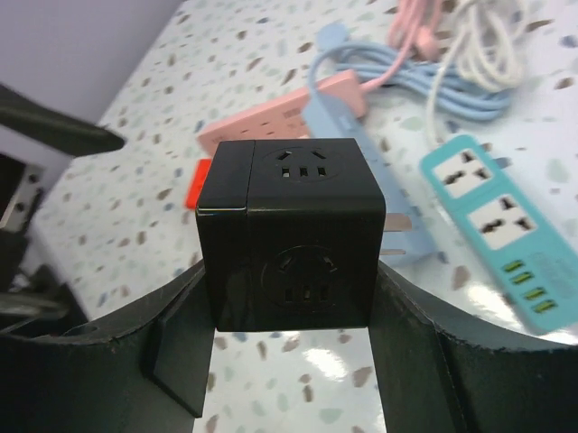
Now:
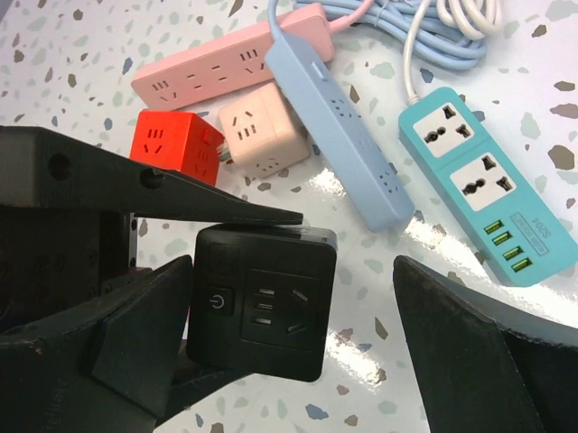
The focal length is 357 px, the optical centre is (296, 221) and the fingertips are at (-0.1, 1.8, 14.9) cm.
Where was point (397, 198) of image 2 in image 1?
[418, 237]
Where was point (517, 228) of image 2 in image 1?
[539, 268]
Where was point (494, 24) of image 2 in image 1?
[512, 79]
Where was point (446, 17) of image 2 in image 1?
[464, 75]
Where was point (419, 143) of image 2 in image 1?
[437, 186]
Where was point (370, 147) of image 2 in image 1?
[394, 191]
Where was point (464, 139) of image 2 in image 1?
[482, 181]
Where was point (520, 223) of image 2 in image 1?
[542, 263]
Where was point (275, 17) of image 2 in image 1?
[313, 81]
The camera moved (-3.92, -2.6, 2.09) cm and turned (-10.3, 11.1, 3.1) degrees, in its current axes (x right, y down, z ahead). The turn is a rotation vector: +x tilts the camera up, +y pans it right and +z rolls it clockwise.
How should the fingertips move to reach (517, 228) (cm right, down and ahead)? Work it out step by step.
In image 1: (539, 268)
Lens distortion: small
Corrected for the turn = (539, 268) rotated by (10.3, -11.1, -3.1) degrees = (448, 192)
Disparity in x = 448 − 517 = -69 px
Pixels from centre = 448 − 296 = 152 px
Depth = (focal length × move right − pixels from centre × move ahead) / disparity = (357 × (-3.92) − 152 × 2.09) / (-69) = (-1399.44 − 317.68) / (-69) = -1717.12 / (-69) = 24.9 cm
Right of the camera ≈ 15.7 cm
Down from the camera ≈ 0.5 cm
Offset = (right, down, depth) − fingertips = (15.7, 0.5, 24.9) − (-0.1, 1.8, 14.9) = (15.8, -1.3, 10.0) cm
Would the fingertips close on that exact spot? no
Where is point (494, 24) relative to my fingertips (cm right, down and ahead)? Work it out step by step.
In image 1: (512, 79)
Lens distortion: small
Corrected for the turn = (512, 79) rotated by (10.3, -11.1, -3.1) degrees = (432, 6)
Disparity in x = 432 − 494 = -62 px
Pixels from centre = 432 − 296 = 136 px
Depth = (focal length × move right − pixels from centre × move ahead) / disparity = (357 × (-3.92) − 136 × 2.09) / (-62) = (-1399.44 − 284.24) / (-62) = -1683.68 / (-62) = 27.2 cm
Right of the camera ≈ 15.4 cm
Down from the camera ≈ -15.3 cm
Offset = (right, down, depth) − fingertips = (15.4, -15.3, 27.2) − (-0.1, 1.8, 14.9) = (15.5, -17.1, 12.3) cm
Would the fingertips close on that exact spot? no
